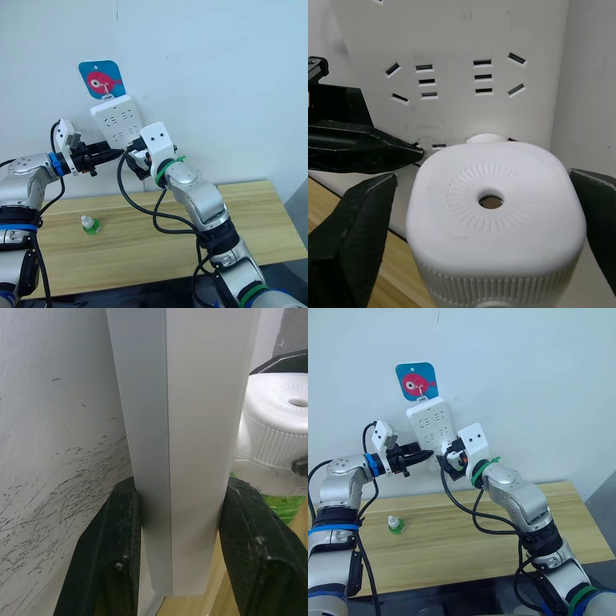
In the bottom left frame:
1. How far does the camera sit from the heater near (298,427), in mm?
90
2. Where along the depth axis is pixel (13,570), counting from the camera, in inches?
3.9
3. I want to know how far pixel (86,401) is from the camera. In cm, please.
10.1
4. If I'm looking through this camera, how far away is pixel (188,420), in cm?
6.3
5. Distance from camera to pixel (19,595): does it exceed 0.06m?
Yes
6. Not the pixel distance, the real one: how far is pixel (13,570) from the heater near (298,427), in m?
0.122
